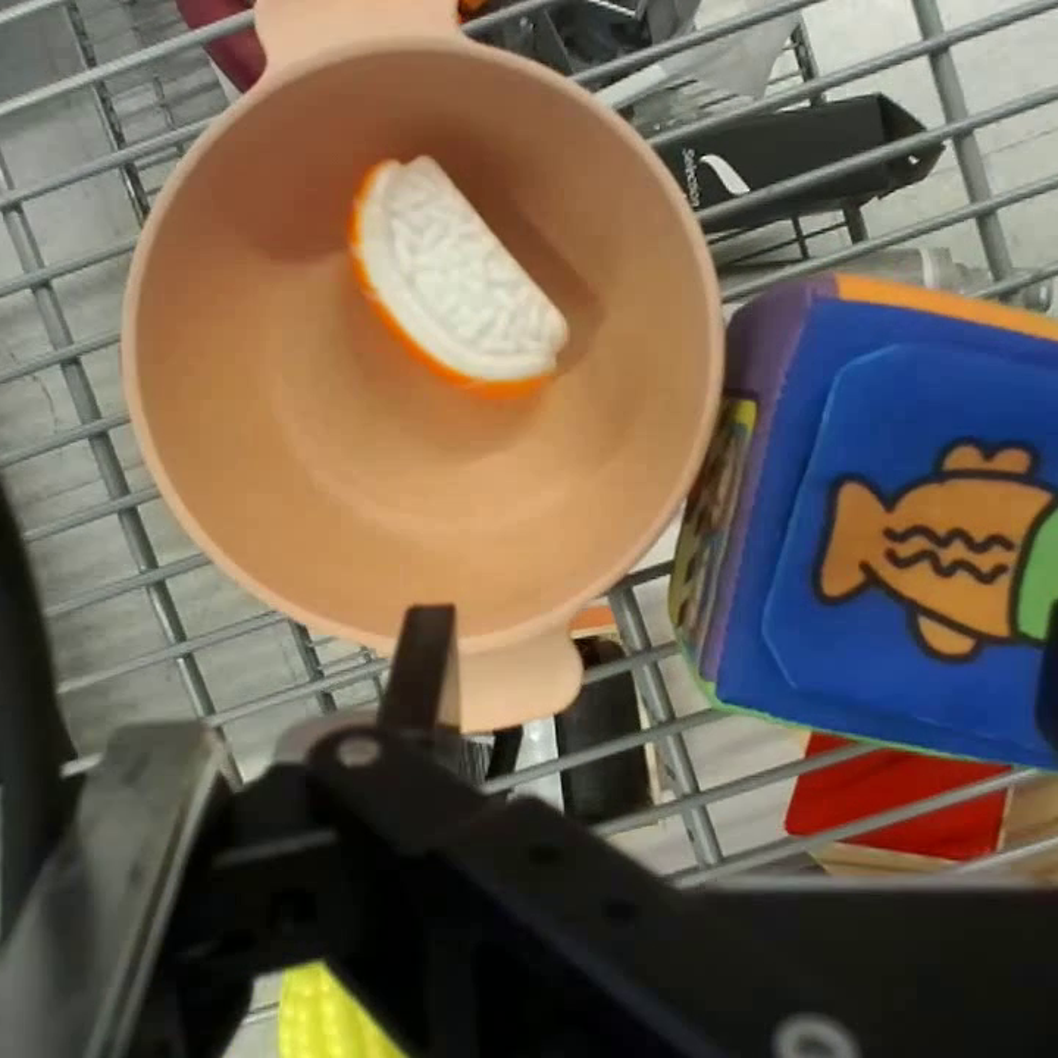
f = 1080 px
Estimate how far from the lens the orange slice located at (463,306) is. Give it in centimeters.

23.2 centimeters

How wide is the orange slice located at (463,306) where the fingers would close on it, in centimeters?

3.0 centimeters

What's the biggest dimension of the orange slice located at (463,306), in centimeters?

5.5 centimeters

